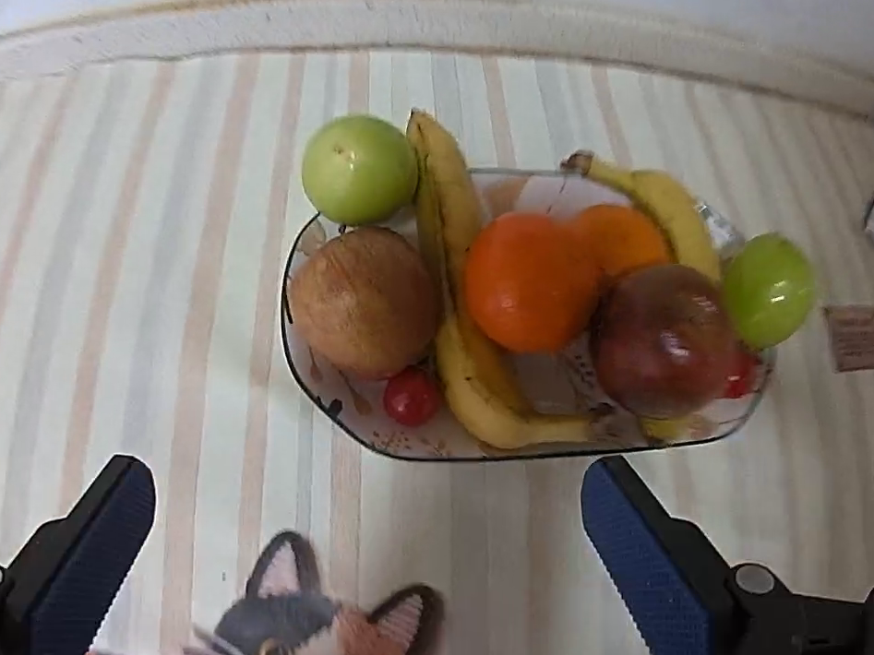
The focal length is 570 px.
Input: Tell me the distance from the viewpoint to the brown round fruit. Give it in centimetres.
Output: 22.9
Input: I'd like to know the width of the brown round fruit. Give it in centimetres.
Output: 6.0
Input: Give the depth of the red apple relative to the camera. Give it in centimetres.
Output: 19.4
